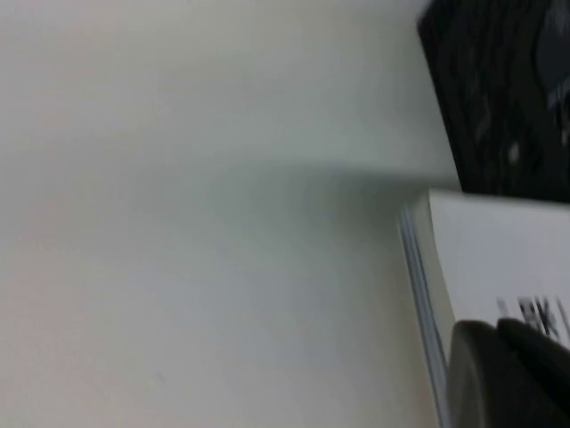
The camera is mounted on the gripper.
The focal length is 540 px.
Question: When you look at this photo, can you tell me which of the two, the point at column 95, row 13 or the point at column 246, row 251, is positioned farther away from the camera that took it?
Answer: the point at column 95, row 13

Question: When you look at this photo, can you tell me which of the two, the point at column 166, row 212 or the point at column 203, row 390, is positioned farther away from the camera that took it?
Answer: the point at column 166, row 212

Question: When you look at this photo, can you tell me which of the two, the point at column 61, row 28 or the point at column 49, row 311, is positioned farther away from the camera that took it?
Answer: the point at column 61, row 28

